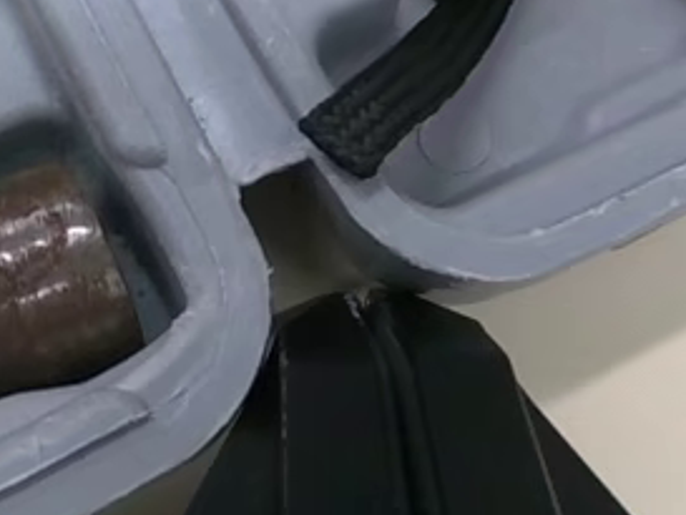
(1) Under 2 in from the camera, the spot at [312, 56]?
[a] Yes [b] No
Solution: b
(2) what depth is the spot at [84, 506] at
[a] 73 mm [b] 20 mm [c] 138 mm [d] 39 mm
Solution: a
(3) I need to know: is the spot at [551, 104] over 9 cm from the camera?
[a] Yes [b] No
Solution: a
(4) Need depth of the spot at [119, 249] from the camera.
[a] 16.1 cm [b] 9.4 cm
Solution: b
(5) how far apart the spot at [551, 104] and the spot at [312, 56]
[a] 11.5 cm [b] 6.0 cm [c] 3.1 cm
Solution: c
